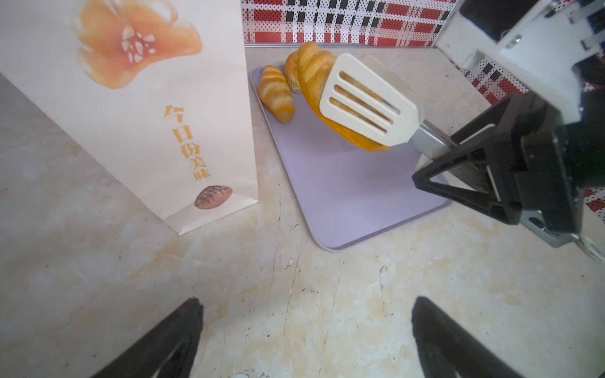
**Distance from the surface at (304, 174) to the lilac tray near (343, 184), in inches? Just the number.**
2.6

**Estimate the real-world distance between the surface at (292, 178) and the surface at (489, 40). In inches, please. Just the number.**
10.1

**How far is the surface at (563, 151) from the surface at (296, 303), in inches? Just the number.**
10.0

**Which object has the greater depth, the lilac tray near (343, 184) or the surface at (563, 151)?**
lilac tray near (343, 184)

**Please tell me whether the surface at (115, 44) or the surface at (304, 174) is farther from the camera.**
surface at (304, 174)

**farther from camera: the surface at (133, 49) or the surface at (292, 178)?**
surface at (292, 178)

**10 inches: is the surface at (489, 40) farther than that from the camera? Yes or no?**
no

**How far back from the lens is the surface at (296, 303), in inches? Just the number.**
10.2

